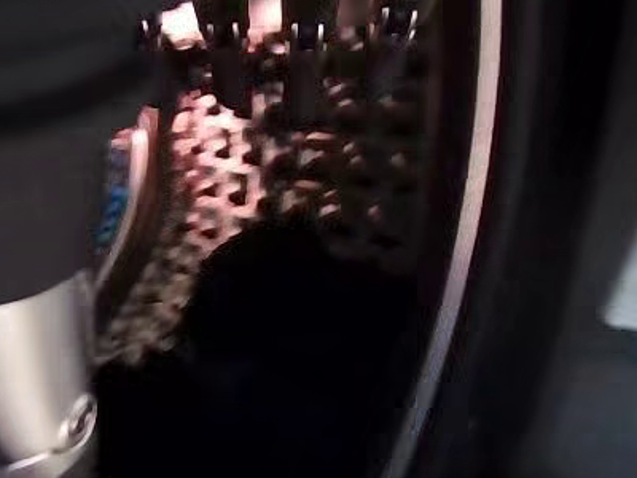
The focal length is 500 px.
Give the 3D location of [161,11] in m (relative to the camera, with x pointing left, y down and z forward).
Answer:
(0.019, -0.028, 0.059)

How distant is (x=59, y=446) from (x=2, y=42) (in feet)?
0.241

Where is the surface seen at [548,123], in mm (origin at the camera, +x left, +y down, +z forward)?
(-66, -34, 158)

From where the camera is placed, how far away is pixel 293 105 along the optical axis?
162mm

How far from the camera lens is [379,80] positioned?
0.158 m

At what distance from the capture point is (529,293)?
0.173 m

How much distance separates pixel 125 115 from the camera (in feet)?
0.202

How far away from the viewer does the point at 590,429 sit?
0.559 feet

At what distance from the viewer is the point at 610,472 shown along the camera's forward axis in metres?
0.170

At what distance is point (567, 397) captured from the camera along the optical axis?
17.1 centimetres

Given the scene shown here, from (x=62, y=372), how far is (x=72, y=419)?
0.012 meters

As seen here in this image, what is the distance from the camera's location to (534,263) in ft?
0.558

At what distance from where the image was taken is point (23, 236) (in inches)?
2.51

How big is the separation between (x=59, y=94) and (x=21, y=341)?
42 millimetres

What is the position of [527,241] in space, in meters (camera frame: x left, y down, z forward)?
(-0.064, 0.001, 0.168)
